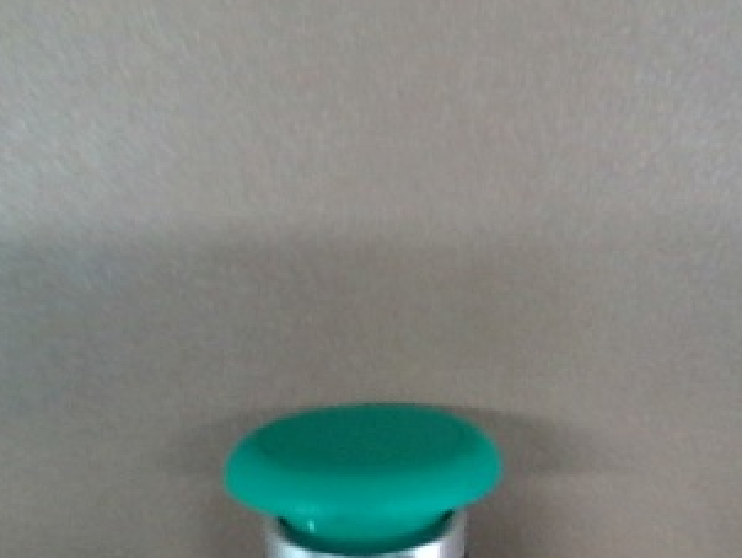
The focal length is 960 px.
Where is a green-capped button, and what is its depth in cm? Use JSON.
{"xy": [364, 478], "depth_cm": 12.9}
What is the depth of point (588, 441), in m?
0.154
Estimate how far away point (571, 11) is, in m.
0.143
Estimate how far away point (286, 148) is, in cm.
14.8
